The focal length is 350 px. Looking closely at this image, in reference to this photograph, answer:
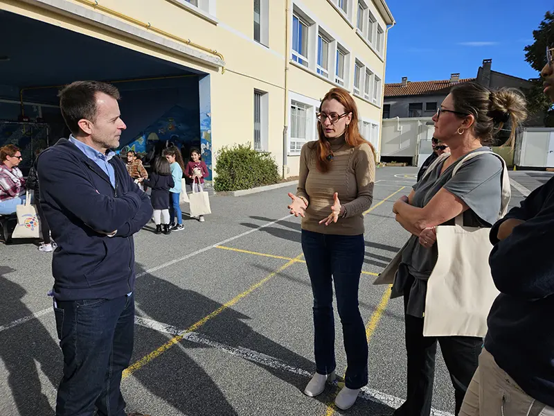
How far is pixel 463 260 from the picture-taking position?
1653mm

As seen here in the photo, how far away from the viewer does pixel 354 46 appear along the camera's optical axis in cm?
2316

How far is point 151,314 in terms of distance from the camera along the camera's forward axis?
372cm

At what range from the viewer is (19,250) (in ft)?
19.1

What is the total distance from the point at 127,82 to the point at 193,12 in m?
6.39

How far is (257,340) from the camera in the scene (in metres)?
3.24

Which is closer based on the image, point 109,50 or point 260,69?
point 109,50

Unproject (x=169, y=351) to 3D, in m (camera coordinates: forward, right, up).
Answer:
(3.04, -0.92, -1.23)

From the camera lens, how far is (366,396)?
8.24ft

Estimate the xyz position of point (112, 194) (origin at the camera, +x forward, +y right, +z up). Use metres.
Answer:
(1.86, -0.86, 0.07)

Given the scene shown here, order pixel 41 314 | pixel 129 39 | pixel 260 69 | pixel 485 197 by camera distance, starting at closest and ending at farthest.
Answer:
pixel 485 197 → pixel 41 314 → pixel 129 39 → pixel 260 69

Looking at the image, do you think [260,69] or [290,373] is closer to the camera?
[290,373]

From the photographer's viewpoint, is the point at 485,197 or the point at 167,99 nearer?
the point at 485,197

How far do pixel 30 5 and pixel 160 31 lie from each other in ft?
10.6

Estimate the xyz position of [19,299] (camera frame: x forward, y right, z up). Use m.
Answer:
(3.96, -2.89, -1.03)

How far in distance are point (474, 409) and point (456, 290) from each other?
0.54m

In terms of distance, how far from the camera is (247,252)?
5953 mm

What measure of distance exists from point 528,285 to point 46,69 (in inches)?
643

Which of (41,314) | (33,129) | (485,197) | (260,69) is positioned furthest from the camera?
(33,129)

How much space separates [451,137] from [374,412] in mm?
1819

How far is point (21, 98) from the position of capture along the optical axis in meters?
17.0

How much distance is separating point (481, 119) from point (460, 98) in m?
0.14

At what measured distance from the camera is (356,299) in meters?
2.36
